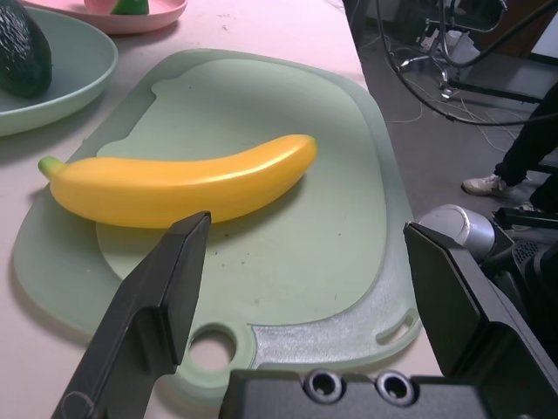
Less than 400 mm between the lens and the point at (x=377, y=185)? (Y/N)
Y
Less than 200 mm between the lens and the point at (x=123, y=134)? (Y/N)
N
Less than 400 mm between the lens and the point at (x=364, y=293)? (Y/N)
Y
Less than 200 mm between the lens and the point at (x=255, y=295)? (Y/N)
Y
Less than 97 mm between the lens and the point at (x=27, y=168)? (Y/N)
N
